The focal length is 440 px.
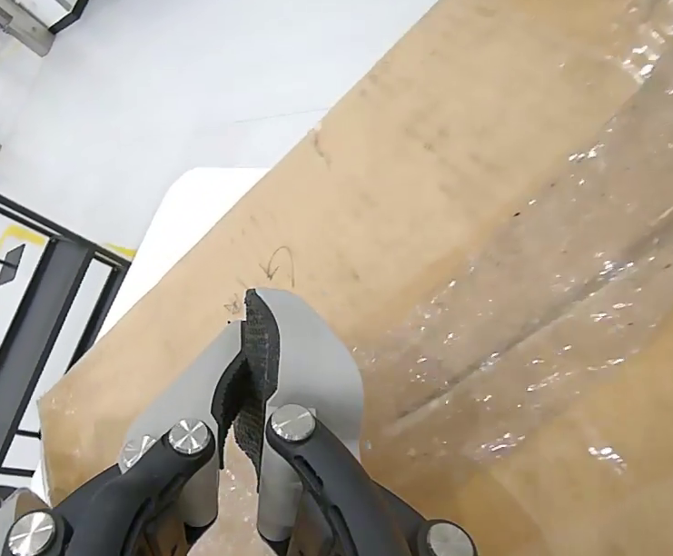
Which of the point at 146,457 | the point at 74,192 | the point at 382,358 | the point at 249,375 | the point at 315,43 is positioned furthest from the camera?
the point at 74,192

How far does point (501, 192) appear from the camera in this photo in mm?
137

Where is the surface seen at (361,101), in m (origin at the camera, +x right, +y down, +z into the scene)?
(0.007, -0.068, 0.179)

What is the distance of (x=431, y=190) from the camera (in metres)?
0.149

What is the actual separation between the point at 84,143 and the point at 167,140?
2.900 feet

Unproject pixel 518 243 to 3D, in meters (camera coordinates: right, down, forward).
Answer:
(0.047, -0.009, 0.129)

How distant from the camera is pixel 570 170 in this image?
5.12 inches

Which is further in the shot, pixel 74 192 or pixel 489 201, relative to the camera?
pixel 74 192

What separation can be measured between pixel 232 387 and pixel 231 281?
0.096m

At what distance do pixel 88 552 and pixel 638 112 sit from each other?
15.8cm

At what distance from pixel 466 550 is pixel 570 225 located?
8.8 centimetres

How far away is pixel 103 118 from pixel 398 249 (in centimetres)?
284.6

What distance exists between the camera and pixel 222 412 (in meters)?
0.084

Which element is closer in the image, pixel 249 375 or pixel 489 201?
pixel 249 375

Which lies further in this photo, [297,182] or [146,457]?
[297,182]

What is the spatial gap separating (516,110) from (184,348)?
0.150 metres

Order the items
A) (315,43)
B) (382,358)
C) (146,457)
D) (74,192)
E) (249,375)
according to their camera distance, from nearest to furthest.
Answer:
(146,457) → (249,375) → (382,358) → (315,43) → (74,192)

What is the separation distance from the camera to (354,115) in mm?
179

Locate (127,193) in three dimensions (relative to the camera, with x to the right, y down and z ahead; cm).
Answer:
(-102.4, -40.0, 198.3)

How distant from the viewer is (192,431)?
0.074 meters

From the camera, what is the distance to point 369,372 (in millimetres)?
137

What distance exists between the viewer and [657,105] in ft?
0.409

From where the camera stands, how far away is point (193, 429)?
7.5cm
